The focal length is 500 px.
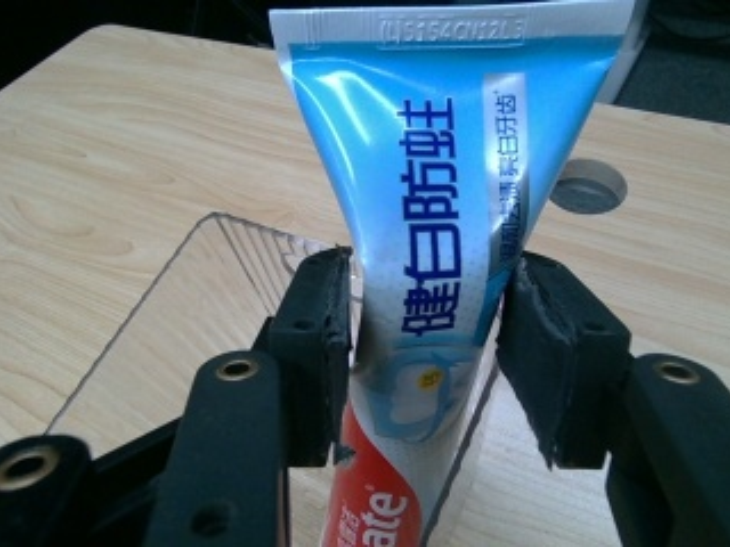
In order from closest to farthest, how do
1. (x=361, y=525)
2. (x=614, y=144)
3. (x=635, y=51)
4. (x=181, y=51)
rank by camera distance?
(x=361, y=525) → (x=614, y=144) → (x=181, y=51) → (x=635, y=51)

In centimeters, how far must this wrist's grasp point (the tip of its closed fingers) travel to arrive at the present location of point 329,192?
23.9

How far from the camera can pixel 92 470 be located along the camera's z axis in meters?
0.06

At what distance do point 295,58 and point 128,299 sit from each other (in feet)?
0.88

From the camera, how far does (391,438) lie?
9.5 centimetres

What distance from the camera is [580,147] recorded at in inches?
12.74

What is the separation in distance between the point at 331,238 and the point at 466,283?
23.7 centimetres

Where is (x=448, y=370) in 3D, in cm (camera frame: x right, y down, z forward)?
(1.5, 1.7, 8.9)

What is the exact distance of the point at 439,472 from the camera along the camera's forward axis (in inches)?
4.24

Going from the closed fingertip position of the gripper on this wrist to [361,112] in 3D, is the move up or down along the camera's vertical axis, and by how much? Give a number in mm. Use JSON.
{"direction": "up", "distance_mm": 35}

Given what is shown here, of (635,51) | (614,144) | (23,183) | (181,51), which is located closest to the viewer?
(614,144)

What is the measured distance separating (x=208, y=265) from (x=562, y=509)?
0.17 m

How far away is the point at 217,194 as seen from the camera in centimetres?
35.5

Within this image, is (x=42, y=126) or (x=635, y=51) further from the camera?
(x=635, y=51)

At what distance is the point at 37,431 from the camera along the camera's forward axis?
0.27 metres

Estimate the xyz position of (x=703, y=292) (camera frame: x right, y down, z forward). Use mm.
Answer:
(176, 10, 248)

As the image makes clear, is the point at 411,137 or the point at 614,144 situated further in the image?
the point at 614,144

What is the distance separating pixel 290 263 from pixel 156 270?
0.18 m

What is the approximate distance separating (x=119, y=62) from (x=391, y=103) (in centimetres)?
51.2

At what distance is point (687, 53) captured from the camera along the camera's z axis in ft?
4.36

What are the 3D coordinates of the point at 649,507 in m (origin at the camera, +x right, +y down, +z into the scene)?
(0.038, 0.031, 0.064)

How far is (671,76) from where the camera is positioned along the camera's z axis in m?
1.28

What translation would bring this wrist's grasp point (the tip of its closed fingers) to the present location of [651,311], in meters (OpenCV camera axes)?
(0.133, 0.011, 0.135)

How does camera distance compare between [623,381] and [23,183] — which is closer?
[623,381]

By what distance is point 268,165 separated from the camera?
0.37m

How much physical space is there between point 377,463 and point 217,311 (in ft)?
0.36

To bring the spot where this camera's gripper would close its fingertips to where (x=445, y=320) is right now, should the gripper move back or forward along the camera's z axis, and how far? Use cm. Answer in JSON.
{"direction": "back", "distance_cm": 2.8}
